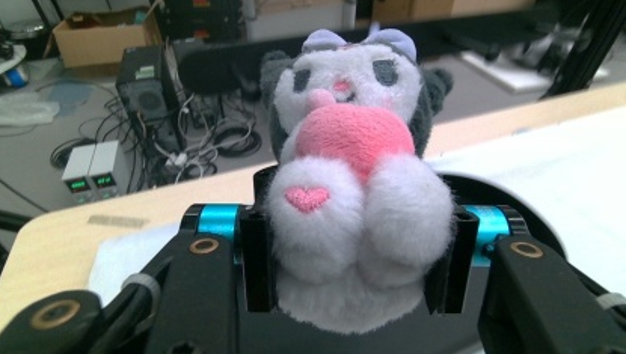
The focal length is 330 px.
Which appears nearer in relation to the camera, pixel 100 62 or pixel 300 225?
pixel 300 225

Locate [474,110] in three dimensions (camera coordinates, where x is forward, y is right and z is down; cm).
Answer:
(182.3, 90.3, -37.2)

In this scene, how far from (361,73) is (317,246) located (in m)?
0.049

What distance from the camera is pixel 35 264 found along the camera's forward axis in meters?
0.313

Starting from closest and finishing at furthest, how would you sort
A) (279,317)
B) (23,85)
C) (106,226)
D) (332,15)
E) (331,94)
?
(331,94) < (279,317) < (106,226) < (332,15) < (23,85)

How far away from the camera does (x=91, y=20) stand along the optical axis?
2.122 meters

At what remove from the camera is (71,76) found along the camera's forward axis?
2109 millimetres

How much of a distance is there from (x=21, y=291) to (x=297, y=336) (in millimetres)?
255

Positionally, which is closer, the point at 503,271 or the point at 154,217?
the point at 503,271

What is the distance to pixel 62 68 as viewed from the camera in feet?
7.225

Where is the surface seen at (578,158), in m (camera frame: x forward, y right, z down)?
(0.405, 0.331, -0.023)

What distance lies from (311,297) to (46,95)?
8.128ft

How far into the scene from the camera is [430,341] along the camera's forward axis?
9.52 inches

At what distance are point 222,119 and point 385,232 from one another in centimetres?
167.1

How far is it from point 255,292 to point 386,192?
0.041 meters

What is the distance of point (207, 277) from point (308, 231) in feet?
0.072

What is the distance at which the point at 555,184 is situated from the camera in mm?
371

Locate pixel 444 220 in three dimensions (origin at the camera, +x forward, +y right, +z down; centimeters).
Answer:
(7.0, 2.8, 0.9)

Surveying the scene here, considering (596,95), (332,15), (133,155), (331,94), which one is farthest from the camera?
(332,15)

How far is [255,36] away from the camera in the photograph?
1656 mm

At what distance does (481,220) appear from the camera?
0.083 metres

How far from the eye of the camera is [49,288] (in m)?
0.293

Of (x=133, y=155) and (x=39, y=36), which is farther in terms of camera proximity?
(x=39, y=36)
